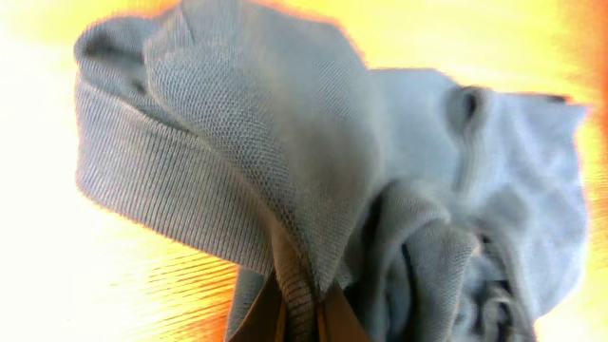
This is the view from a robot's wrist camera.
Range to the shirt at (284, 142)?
Approximately 14.2 centimetres.

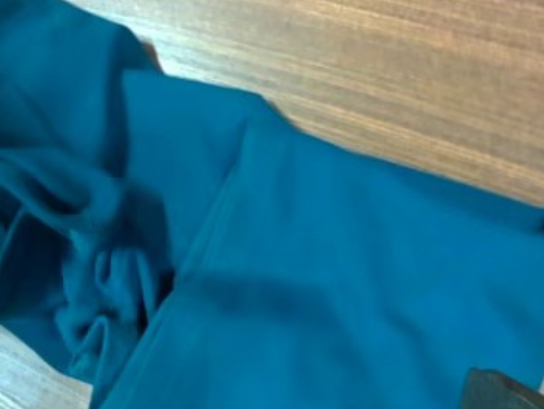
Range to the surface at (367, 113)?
Approximately 31.8 centimetres.

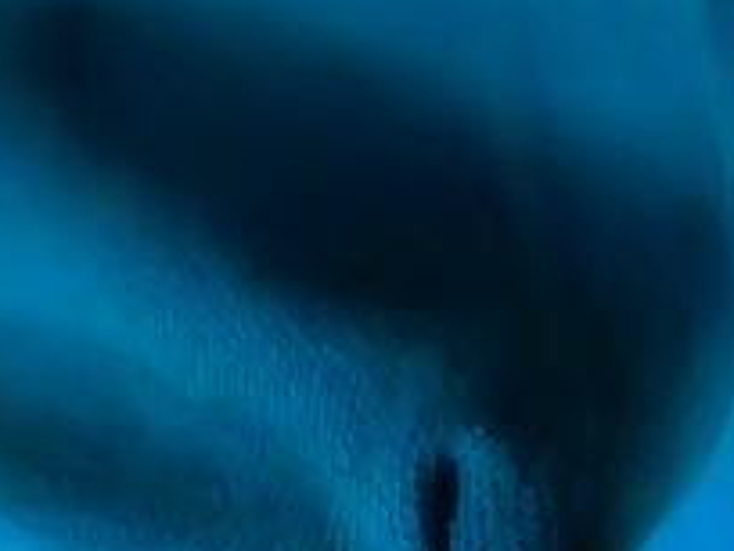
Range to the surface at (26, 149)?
Approximately 17.4 centimetres.

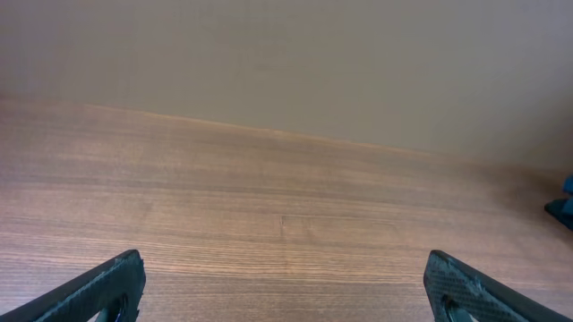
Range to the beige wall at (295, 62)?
Approximately 56.1 centimetres.

